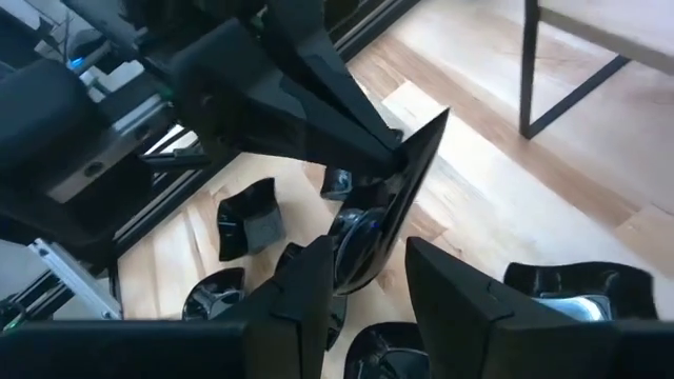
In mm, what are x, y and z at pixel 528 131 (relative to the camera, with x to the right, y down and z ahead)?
(180, -57, 319)

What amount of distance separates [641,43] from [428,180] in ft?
0.665

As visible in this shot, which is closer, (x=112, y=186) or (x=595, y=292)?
(x=112, y=186)

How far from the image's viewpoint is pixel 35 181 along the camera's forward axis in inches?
3.98

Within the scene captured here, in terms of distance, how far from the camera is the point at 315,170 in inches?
16.92

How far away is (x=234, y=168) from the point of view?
0.500 m

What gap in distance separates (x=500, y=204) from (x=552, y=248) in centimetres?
5.6

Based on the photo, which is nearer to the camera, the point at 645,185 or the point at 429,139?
the point at 429,139

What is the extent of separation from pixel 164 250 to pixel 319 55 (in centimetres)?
45.4

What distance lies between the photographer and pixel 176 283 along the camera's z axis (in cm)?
44.7

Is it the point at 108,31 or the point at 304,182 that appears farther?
the point at 304,182

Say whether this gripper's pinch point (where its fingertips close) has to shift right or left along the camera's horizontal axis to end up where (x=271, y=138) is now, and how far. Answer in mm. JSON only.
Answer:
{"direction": "left", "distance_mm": 37}

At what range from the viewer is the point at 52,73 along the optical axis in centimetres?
9.5

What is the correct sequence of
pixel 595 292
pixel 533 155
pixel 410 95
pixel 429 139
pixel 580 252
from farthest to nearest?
1. pixel 410 95
2. pixel 533 155
3. pixel 580 252
4. pixel 595 292
5. pixel 429 139

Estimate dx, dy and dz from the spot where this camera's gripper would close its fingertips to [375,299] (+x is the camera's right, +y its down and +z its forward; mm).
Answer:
(26, 84, 215)

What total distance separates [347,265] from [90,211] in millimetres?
98

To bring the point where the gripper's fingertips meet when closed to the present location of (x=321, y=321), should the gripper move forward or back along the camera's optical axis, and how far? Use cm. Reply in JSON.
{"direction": "back", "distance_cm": 2.8}

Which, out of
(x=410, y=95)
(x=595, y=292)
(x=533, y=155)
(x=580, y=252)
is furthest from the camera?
(x=410, y=95)

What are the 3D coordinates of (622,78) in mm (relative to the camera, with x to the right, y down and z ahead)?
(265, -104, 313)

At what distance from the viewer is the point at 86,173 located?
112mm

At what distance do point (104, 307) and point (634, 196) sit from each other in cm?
60.5

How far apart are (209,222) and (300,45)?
39.4 centimetres

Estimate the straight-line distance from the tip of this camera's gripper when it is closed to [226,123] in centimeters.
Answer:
7.4

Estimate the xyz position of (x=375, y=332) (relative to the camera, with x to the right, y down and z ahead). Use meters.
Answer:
(0.033, 0.118, 0.285)

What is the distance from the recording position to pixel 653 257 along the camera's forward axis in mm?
248

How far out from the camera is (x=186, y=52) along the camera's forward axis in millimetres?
104

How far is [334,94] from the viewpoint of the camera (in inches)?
4.90
